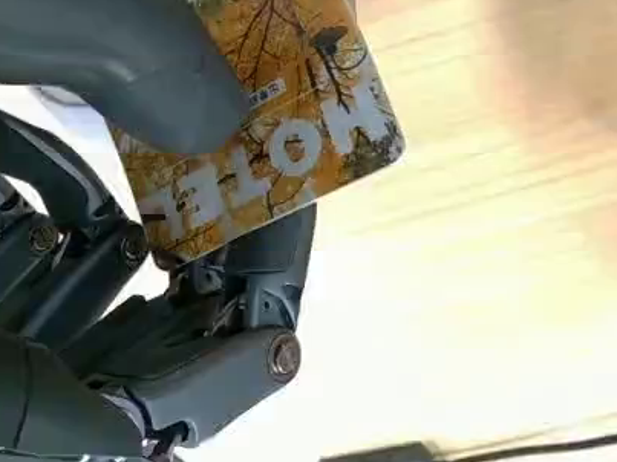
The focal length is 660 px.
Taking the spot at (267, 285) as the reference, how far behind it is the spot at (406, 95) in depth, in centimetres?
Approximately 9.0 cm
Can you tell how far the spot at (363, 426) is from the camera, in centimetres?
Approximately 40.9 cm
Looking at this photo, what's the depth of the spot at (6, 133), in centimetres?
Approximately 14.1 cm
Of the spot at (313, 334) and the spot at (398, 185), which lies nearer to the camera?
The spot at (398, 185)
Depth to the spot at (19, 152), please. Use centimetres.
Approximately 14.3 cm
